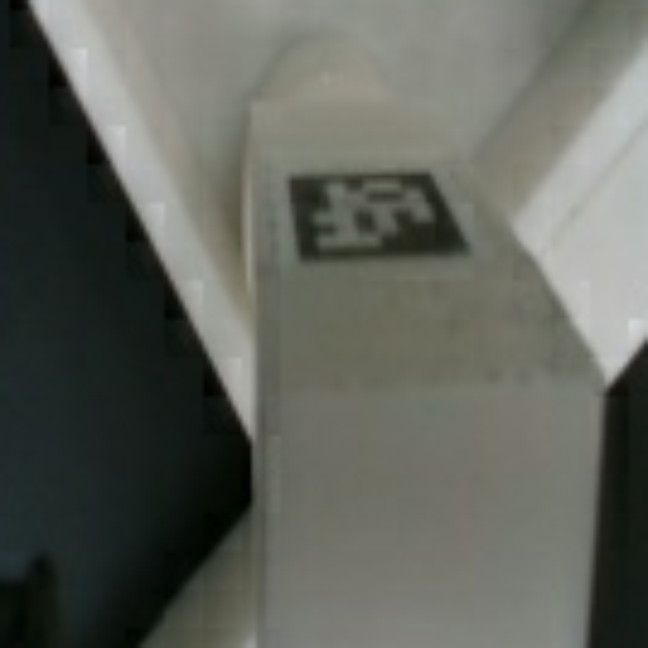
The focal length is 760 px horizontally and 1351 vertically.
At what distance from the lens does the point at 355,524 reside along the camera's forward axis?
0.07m

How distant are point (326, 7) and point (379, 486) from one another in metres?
0.09

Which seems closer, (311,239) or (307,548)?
(307,548)

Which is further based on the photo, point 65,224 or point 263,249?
point 65,224

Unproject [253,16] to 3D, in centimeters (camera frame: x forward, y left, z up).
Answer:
(15.1, 1.4, 3.5)

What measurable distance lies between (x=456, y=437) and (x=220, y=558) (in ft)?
0.36

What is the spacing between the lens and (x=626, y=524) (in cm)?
18.7

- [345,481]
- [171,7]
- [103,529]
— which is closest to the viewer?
[345,481]

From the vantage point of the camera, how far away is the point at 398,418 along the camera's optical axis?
69 mm

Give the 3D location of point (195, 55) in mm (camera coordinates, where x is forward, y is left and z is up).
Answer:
(151, 26, 30)

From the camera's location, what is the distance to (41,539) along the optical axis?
0.17 meters

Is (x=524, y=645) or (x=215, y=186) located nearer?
(x=524, y=645)

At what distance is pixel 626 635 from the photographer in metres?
0.19

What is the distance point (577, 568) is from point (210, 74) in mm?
100

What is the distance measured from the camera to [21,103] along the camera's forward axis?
15.0 cm

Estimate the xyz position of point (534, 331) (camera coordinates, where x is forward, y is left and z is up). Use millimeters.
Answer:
(75, -21, 0)

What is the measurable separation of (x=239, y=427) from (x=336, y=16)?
55mm

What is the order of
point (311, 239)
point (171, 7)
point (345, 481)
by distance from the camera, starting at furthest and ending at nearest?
1. point (171, 7)
2. point (311, 239)
3. point (345, 481)

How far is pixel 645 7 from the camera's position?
14.3cm

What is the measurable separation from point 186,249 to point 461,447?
0.237ft

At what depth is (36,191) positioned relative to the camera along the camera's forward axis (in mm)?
154

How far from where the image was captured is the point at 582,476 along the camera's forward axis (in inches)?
2.85

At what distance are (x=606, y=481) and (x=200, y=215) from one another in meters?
0.11
